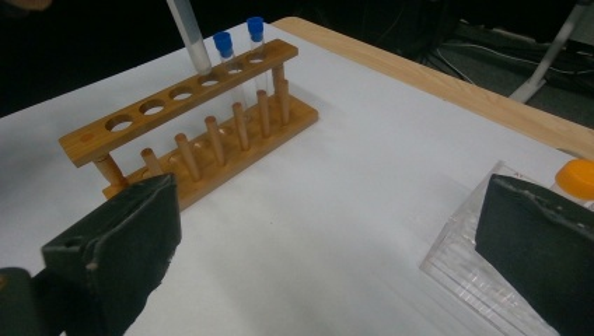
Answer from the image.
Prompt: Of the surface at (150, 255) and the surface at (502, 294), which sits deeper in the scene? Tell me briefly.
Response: Farther: the surface at (502, 294)

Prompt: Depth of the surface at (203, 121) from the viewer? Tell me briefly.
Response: The depth is 390 mm.

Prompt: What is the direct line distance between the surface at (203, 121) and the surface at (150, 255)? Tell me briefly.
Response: I'd say 340 mm.

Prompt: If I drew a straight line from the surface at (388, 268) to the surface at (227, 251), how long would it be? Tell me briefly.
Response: They're about 137 mm apart.

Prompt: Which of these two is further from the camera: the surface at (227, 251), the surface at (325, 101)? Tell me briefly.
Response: Farther: the surface at (325, 101)

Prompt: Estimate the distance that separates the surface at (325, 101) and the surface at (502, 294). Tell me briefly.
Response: ~284 mm

